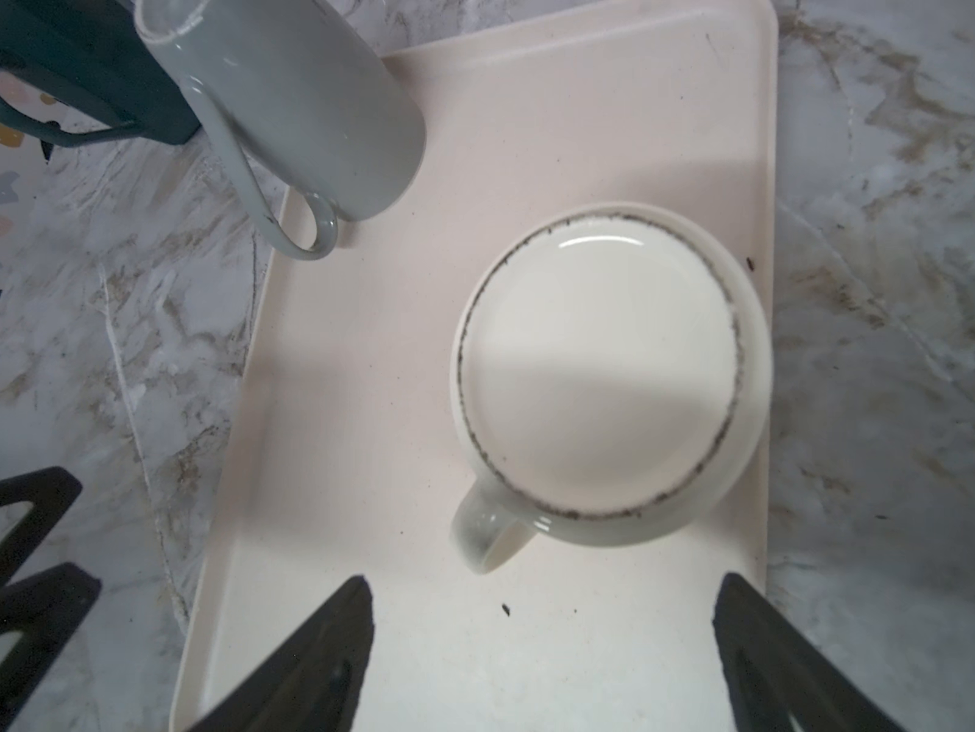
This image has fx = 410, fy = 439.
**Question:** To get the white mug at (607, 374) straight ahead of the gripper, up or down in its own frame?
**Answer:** Up.

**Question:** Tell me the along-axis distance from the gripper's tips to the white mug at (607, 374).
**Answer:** 23 millimeters.

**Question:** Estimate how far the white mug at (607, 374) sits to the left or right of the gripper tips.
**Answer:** Right: 14 millimeters.

